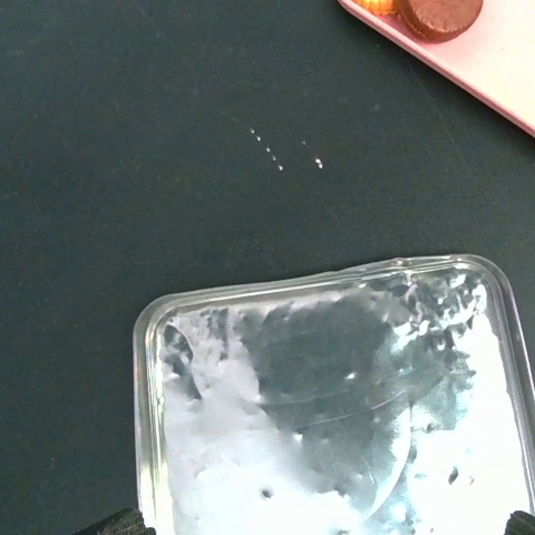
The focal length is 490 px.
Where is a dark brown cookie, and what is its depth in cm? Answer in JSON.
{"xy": [444, 27], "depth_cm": 24.2}
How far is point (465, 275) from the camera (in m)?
0.238
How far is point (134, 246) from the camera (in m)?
0.259
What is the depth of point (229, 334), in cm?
24.4
